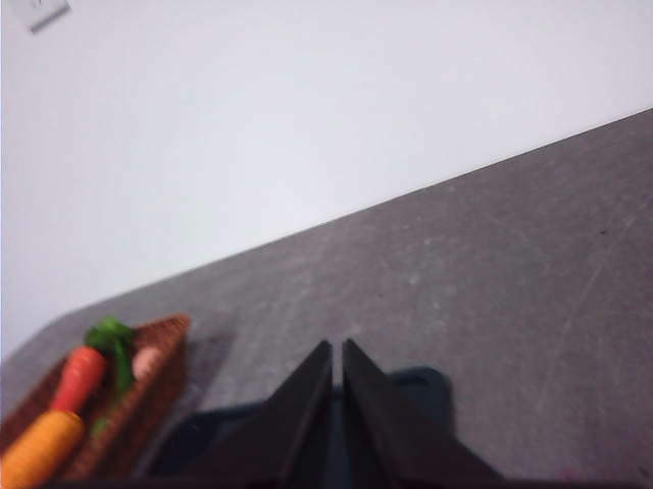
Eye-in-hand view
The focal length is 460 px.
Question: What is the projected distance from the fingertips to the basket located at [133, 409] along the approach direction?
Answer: ~227 millimetres.

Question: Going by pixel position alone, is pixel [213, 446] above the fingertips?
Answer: No.

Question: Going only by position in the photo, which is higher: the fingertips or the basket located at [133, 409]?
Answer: The fingertips.

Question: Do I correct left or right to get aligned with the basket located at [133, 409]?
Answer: Left.

